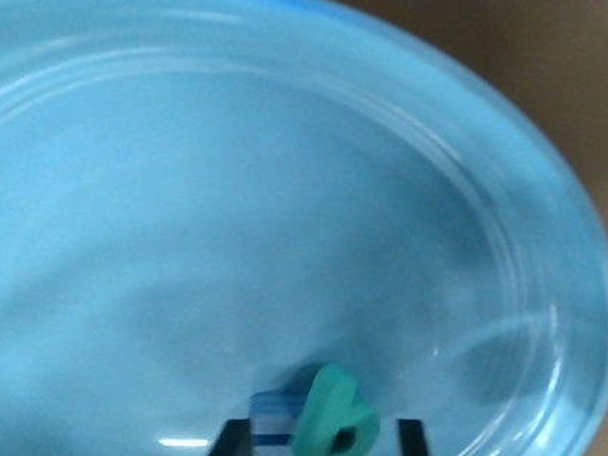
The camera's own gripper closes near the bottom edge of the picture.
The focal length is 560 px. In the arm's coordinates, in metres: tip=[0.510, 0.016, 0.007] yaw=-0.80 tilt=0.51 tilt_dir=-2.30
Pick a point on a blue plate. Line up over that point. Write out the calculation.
Blue plate: pixel (182, 188)
Going straight down, the gripper lands at: (323, 450)
Gap right in the image ~ -0.027 m
Gap up in the image ~ 0.082 m
Image right, in the arm's axes = (cos(yaw), sin(yaw)) = (cos(-0.80), sin(-0.80)) = (0.697, -0.717)
Image up, in the arm's axes = (-sin(yaw), cos(yaw)) = (0.717, 0.697)
Move = gap right * image right + gap up * image up = -0.027 * (0.697, -0.717) + 0.082 * (0.717, 0.697) = (0.040, 0.077) m
New position = tip + move = (0.510, 0.016) + (0.040, 0.077) = (0.550, 0.093) m
Distance to move = sqrt(0.040**2 + 0.077**2) = 0.087 m
Lined up before moving (within 0.02 m)? 0.087 >= 0.02, so no
